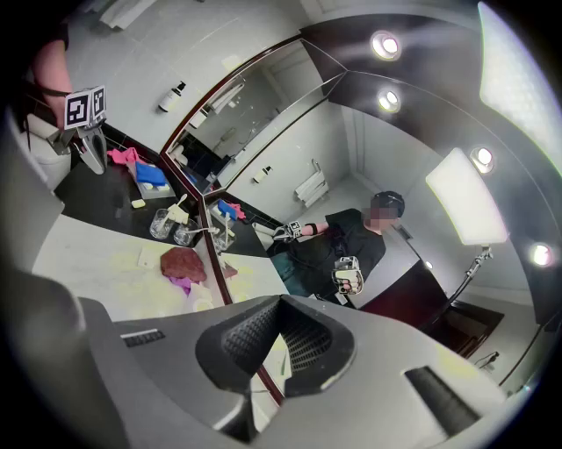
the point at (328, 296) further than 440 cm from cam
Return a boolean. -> False
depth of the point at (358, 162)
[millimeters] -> 1429 mm
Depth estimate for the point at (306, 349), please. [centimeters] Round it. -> 7 cm
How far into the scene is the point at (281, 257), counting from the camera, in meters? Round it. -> 1.04 m
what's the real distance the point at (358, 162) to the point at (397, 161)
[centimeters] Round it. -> 56 cm
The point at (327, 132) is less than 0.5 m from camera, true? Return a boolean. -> False
